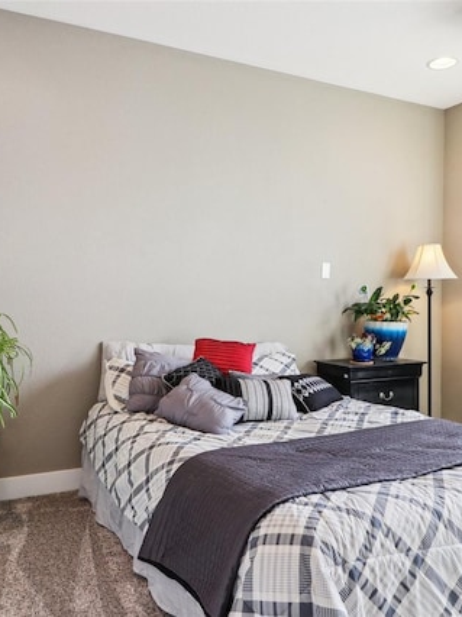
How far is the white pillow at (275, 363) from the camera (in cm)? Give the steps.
Edge pixels: (252, 364), (297, 364)
True size ≈ 27.2 cm
Size in the image = 297 − 252 = 45 px
Focal length ≈ 550 px
Distance from the camera = focal length × true size / size in the image = 550 × 27.2 / 45 = 332.4 cm
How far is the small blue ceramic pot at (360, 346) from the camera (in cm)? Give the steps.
Edge pixels: (362, 333), (362, 363)
True size ≈ 20.2 cm
Size in the image = 363 − 333 = 30 px
Distance from the camera = focal length × true size / size in the image = 550 × 20.2 / 30 = 370.3 cm
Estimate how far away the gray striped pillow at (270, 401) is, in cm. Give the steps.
Edge pixels: (238, 395), (292, 395)
True size ≈ 26.1 cm
Size in the image = 292 − 238 = 54 px
Distance from the camera = focal length × true size / size in the image = 550 × 26.1 / 54 = 265.8 cm
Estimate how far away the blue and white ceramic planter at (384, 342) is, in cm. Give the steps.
Edge pixels: (363, 330), (408, 330)
True size ≈ 31.2 cm
Size in the image = 408 − 363 = 45 px
Distance from the camera = focal length × true size / size in the image = 550 × 31.2 / 45 = 381.3 cm
